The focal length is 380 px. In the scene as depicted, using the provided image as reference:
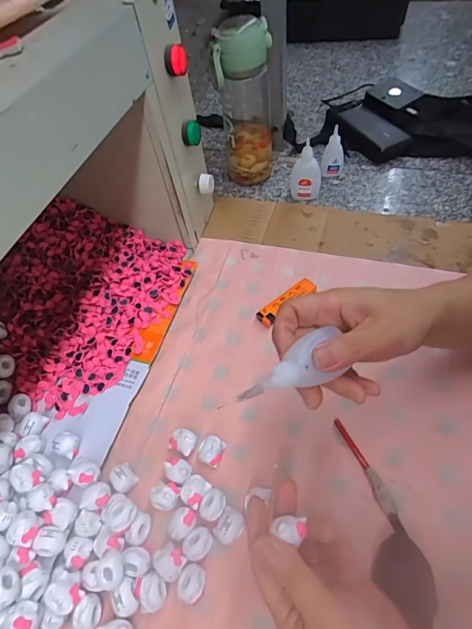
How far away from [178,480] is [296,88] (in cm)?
78.5

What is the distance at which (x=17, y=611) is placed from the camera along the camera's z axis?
27.3 centimetres

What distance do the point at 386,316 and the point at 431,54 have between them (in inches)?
32.31

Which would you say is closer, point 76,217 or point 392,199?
point 76,217

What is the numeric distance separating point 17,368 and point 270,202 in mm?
412

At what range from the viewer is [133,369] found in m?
0.418

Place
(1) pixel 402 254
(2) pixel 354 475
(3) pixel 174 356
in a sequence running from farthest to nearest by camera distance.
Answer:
(1) pixel 402 254 → (3) pixel 174 356 → (2) pixel 354 475

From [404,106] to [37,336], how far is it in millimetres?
670

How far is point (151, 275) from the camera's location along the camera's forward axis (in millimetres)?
476

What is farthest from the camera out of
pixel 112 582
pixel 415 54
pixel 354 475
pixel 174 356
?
pixel 415 54

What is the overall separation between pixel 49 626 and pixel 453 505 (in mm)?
332

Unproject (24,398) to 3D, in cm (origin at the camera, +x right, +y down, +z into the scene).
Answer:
(-22.0, 8.8, 39.7)

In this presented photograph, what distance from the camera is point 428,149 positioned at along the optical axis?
2.004 feet

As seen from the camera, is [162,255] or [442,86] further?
[442,86]

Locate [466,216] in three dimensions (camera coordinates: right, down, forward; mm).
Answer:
(317, -136, 526)

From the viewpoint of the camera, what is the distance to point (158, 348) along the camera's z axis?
1.432 ft

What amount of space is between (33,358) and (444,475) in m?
0.432

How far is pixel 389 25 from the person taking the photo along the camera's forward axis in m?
0.829

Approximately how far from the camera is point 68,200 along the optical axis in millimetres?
499

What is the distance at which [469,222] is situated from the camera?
515mm

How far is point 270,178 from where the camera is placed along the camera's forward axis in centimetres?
62.8

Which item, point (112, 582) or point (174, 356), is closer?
point (112, 582)

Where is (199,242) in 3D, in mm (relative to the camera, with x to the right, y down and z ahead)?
(-53, -103, 548)
